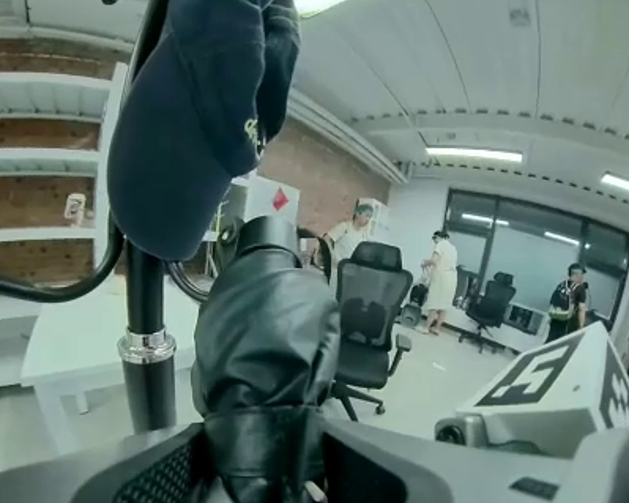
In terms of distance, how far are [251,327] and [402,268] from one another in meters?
1.66

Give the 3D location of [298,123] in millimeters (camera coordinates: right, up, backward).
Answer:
(-144, 1596, -2938)

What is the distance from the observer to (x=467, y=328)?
386.3cm

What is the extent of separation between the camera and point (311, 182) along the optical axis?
3.25 meters

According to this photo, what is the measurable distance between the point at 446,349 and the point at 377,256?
7.912ft

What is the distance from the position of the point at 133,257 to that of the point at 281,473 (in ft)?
0.56

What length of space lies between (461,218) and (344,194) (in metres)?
2.30

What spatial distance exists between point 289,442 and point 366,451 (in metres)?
0.03

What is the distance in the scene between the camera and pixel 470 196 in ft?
13.99

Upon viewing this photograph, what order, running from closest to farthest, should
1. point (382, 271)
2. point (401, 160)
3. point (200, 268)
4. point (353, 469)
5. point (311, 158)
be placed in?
1. point (353, 469)
2. point (382, 271)
3. point (200, 268)
4. point (311, 158)
5. point (401, 160)

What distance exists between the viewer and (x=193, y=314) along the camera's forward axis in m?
0.77

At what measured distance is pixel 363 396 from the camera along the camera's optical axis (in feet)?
4.82

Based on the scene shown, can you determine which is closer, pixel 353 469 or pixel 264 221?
pixel 353 469

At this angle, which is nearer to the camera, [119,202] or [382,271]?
[119,202]

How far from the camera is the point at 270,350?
0.294 feet

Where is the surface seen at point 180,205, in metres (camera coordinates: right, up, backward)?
(-0.083, 0.032, -0.138)

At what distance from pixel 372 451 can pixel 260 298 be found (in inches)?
2.95

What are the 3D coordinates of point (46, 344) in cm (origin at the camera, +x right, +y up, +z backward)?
(-66.9, -20.1, -33.4)

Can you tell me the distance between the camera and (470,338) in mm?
3752

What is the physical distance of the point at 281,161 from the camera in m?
2.81

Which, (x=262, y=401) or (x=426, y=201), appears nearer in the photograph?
(x=262, y=401)

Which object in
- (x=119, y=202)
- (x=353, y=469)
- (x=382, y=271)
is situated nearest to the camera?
(x=353, y=469)

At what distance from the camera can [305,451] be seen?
0.240 ft
